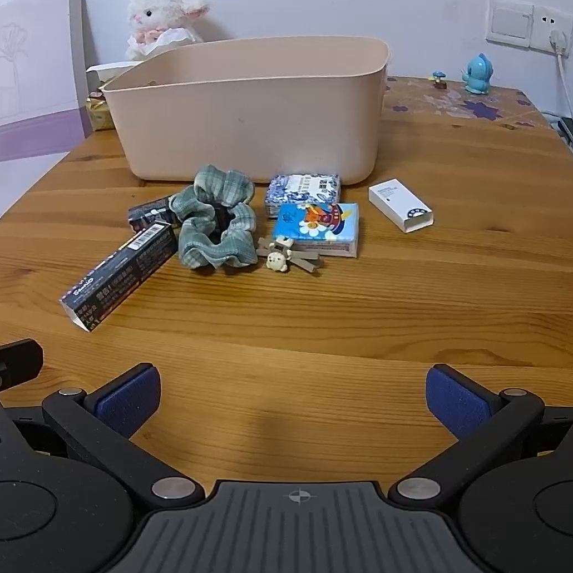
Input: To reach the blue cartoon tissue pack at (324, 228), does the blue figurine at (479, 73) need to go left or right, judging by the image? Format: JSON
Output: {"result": "left"}
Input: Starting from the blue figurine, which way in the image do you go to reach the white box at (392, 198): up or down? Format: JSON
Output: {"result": "down"}
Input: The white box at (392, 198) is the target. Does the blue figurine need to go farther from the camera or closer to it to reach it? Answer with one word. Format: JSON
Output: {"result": "closer"}
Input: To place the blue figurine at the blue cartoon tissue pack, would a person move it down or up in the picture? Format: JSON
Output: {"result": "down"}
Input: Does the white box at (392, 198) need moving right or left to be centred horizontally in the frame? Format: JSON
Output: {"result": "left"}
